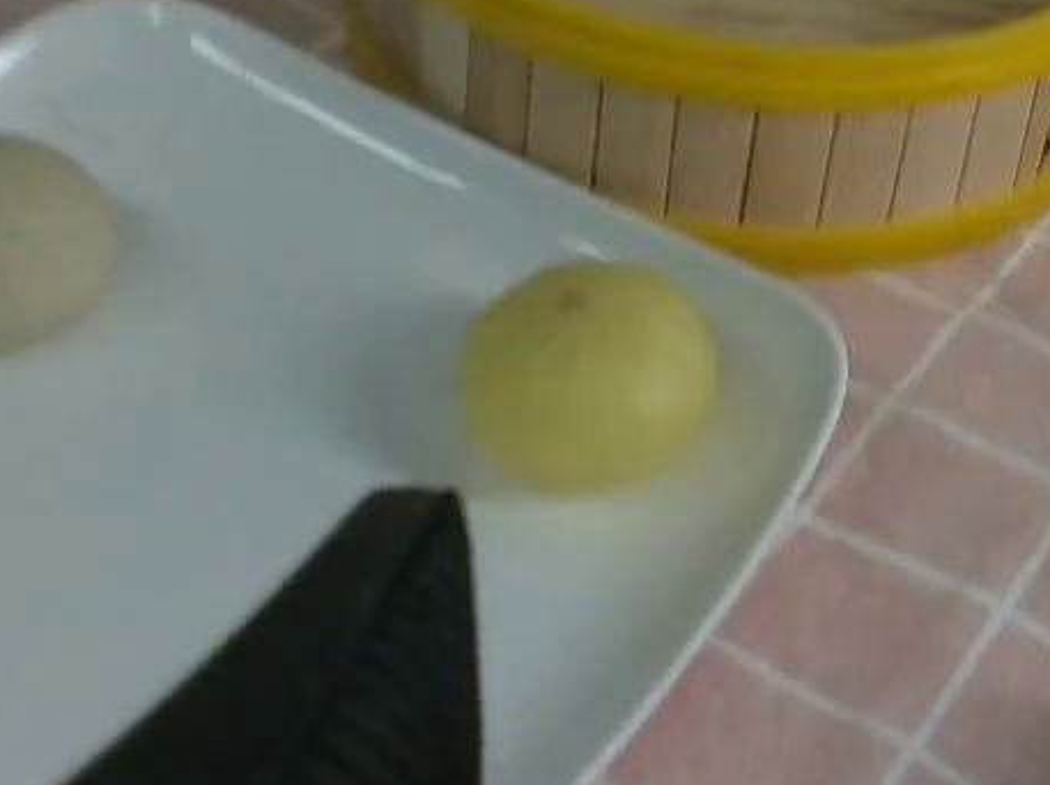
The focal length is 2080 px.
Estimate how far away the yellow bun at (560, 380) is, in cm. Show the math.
True span ≈ 5.3 cm
Endpoints: (462, 398), (715, 352)
Span in the image = sqrt((715 - 462)^2 + (398 - 352)^2) = 257 px
Distance = focal length * true span / span in the image = 2080 * 5.3 / 257 = 42.9 cm
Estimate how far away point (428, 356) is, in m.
0.47
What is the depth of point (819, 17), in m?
0.56
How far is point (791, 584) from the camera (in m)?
0.44
